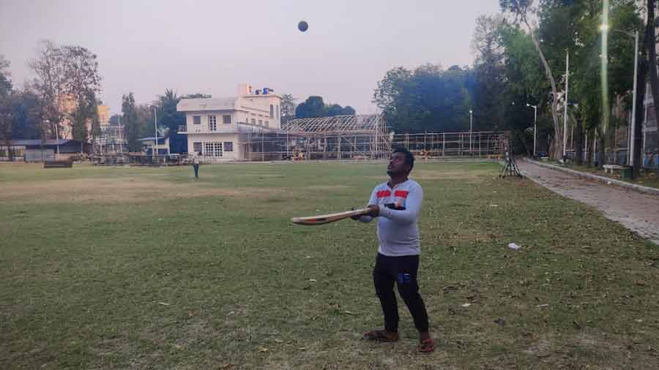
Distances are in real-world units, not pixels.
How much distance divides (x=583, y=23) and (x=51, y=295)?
28.0 metres

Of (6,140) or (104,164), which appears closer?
(104,164)

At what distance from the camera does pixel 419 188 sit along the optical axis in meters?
3.54

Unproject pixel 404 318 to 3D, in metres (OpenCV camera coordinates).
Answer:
(0.71, 1.27, 4.38)

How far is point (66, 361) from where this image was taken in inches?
137

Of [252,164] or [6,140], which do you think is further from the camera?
[6,140]

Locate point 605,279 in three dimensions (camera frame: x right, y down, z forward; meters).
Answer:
(3.28, 1.13, 5.47)

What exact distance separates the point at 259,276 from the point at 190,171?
93.9 feet

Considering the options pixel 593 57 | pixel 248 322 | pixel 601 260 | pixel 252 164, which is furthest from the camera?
pixel 252 164

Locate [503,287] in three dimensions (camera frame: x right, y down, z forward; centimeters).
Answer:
(198, 116, 523)

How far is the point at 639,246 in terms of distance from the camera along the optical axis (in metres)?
7.16

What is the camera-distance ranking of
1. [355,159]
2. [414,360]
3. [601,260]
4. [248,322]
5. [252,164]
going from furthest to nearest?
1. [355,159]
2. [252,164]
3. [601,260]
4. [248,322]
5. [414,360]

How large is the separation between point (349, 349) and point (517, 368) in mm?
1249

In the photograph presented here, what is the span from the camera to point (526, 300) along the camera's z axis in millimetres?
4770

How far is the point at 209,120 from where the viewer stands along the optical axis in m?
61.3

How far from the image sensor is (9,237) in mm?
8484

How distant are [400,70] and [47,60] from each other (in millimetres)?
49118

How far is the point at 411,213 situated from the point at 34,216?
10.9m

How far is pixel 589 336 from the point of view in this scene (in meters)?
3.87

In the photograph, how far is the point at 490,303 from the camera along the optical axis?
4.69 m

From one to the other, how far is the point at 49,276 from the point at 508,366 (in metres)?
5.42

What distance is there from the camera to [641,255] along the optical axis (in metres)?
6.59

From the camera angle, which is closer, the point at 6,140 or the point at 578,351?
the point at 578,351
